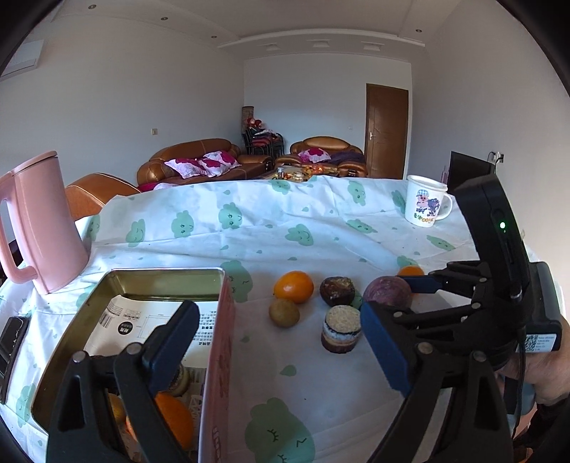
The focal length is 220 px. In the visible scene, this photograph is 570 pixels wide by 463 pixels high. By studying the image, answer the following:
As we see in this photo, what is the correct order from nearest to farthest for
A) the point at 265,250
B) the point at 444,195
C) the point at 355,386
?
the point at 355,386 < the point at 265,250 < the point at 444,195

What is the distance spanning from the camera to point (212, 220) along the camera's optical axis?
39.0 centimetres

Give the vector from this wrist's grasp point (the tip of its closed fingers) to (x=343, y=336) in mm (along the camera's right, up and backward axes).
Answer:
(52, -39, -26)

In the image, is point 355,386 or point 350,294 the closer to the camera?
point 355,386

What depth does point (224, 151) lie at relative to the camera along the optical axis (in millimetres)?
3263

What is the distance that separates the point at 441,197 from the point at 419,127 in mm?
3873

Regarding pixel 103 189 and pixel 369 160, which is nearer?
pixel 103 189

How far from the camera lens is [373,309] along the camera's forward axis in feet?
0.315

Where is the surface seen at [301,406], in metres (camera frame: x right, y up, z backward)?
(0.016, -0.118, -0.125)

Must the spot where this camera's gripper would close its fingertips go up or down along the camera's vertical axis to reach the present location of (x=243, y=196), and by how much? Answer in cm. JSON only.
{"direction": "up", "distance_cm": 12.7}

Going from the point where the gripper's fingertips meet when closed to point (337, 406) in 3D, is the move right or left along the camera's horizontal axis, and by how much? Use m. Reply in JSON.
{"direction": "right", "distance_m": 0.043}

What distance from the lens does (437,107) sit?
83.38 inches

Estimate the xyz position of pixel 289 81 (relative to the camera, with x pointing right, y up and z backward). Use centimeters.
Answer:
(22.4, 332.5, -355.7)

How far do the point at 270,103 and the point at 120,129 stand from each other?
3168mm

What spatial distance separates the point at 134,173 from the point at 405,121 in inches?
183.23

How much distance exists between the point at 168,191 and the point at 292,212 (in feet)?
0.851

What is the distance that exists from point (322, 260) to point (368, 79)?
4.583 metres

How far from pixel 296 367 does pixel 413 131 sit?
4.590m

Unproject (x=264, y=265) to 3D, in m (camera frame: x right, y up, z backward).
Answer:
(-0.018, -0.028, -0.278)

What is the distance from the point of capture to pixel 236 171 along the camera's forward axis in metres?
2.786

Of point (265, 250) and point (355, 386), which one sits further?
point (265, 250)

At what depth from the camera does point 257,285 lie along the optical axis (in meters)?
0.249

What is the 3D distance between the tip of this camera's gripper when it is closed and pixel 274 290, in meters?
0.094

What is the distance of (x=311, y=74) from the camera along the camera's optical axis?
11.027 feet

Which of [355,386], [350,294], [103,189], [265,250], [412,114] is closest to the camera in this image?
[355,386]

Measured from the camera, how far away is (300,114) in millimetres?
3838

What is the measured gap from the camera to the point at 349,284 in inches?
8.59
